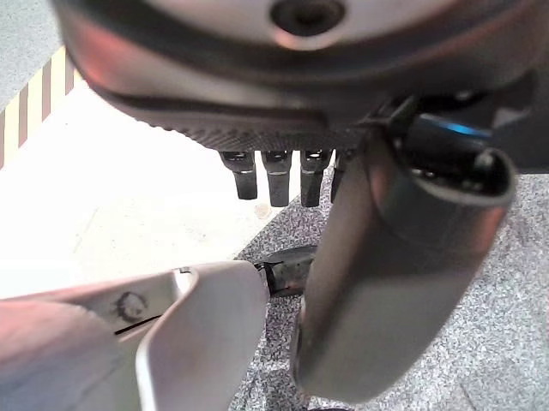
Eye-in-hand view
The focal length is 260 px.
How far does the spot at (65, 330) lie from the point of view of this shot?
(1) 6.6 centimeters (2) 21.4 centimeters (3) 11.9 centimeters
=> 1
How far does the spot at (302, 229) lie from the point of view of this shot?
(1) 24.1 centimeters (2) 41.2 centimeters (3) 70.5 centimeters (4) 120.7 centimeters
=> 2
How far does the spot at (285, 291) lie from the point of view of this shot?
(1) 9.7 centimeters (2) 37.3 centimeters (3) 15.2 centimeters (4) 23.8 centimeters
=> 2
